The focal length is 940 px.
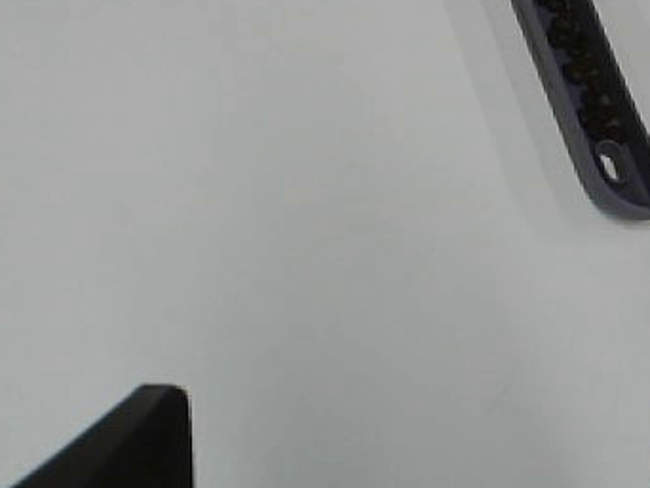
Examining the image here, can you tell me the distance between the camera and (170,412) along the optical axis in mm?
111

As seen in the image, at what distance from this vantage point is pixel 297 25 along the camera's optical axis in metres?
0.413

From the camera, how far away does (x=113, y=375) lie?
0.359 metres

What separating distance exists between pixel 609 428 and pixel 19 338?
0.721ft

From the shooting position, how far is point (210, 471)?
1.121 ft

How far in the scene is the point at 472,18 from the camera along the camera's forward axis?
16.16 inches

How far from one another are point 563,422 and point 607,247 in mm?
73

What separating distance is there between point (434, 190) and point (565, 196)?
5.4 cm

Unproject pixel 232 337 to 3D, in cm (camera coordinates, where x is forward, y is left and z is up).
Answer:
(36.1, 3.4, -3.5)

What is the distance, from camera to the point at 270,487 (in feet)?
1.109

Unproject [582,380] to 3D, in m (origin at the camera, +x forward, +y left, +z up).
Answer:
(0.344, -0.096, -0.051)

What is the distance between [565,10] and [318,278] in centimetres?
15.7

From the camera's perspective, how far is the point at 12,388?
35.9cm

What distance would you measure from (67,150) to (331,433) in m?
0.159

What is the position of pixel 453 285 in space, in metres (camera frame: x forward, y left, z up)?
(0.363, -0.050, -0.016)

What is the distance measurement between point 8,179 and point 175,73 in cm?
7.9

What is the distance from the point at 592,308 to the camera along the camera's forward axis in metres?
0.355

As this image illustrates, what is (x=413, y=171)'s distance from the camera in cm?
38.3
